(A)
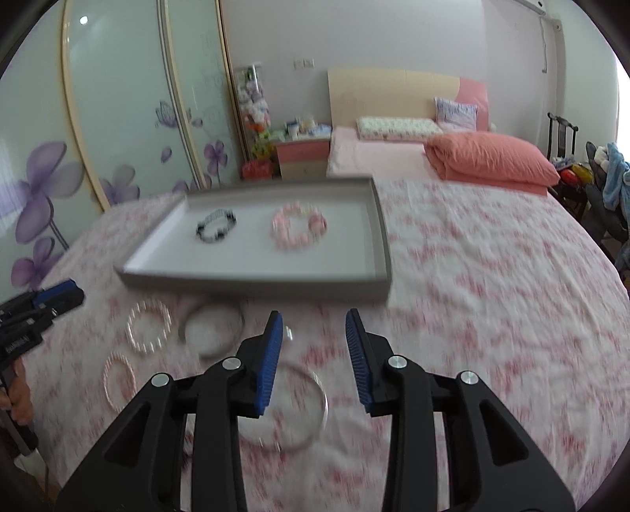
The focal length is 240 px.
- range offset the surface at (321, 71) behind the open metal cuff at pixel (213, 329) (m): 1.431
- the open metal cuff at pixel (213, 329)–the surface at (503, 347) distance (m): 0.256
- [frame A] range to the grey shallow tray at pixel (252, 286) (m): 0.200
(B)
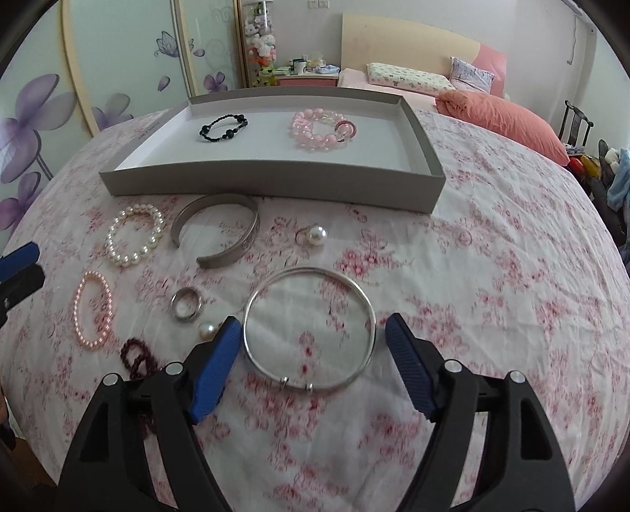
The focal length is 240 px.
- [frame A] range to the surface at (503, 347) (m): 0.146
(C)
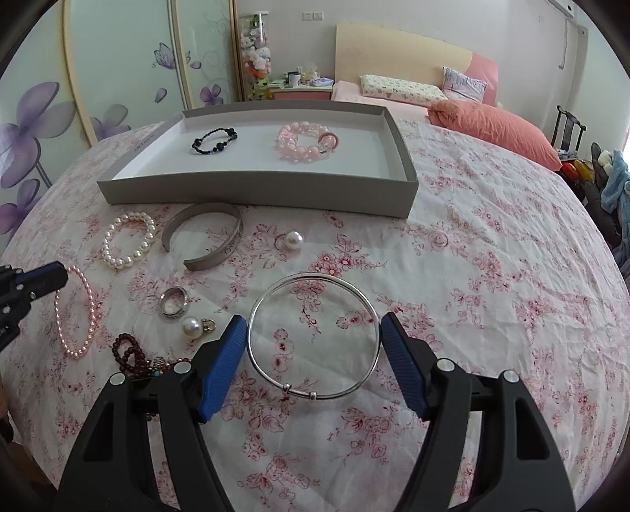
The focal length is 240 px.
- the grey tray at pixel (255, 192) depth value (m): 0.176
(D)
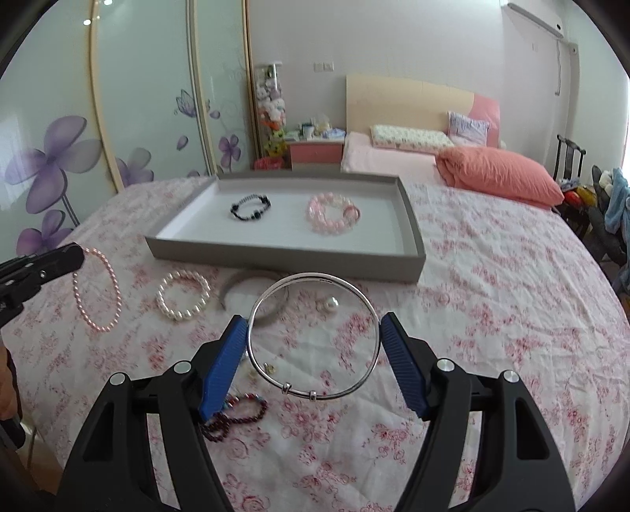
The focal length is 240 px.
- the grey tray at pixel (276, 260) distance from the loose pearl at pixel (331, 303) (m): 0.068
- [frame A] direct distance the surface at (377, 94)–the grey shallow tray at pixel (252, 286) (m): 2.075
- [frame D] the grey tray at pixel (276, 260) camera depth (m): 0.231
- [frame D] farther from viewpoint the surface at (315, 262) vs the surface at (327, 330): surface at (315, 262)
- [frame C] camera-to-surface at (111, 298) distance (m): 0.132
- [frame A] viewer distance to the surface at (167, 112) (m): 1.087
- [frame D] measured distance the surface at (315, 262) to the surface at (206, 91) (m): 1.670
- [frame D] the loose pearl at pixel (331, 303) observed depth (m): 0.204
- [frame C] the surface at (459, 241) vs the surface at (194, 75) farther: surface at (194, 75)
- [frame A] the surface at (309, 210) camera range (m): 0.319
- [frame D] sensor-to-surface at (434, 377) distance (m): 0.069
